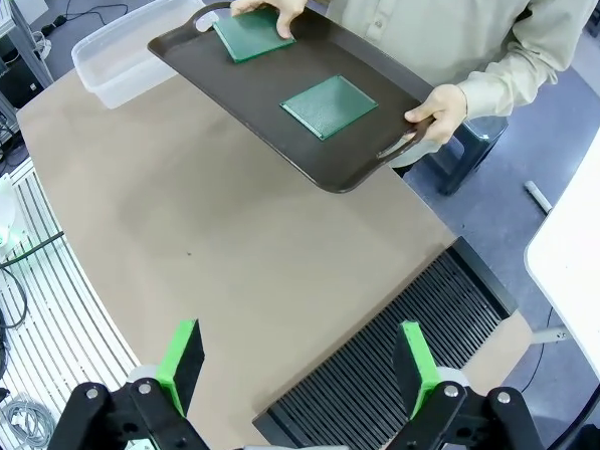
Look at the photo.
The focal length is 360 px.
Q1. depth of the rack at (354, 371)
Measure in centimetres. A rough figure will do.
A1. The camera is 56 centimetres from the rack at (354, 371).

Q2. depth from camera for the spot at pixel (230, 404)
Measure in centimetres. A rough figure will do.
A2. About 54 centimetres from the camera.

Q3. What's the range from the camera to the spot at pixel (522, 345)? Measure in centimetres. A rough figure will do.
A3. It's roughly 60 centimetres from the lens.

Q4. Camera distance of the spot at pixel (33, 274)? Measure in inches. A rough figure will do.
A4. Its depth is about 28 inches.

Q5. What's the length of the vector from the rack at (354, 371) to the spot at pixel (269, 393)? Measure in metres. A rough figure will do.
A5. Just about 0.14 metres.

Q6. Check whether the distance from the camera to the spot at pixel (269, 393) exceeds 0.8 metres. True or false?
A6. false

